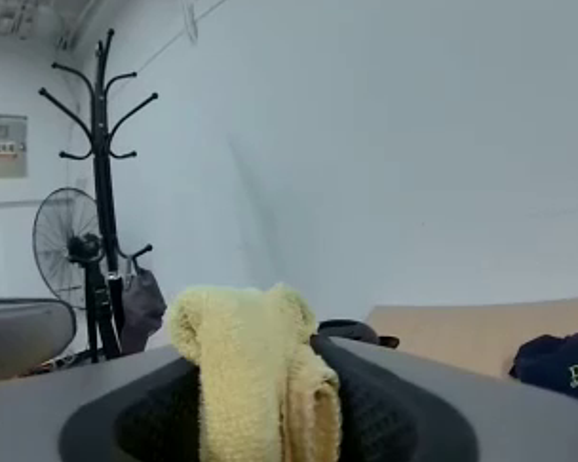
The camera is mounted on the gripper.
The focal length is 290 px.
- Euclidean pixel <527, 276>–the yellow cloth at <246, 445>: 0.960m
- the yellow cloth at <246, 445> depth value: 0.074m
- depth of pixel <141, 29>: 1.619m
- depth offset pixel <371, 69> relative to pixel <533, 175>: 0.198m
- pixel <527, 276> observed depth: 0.722m
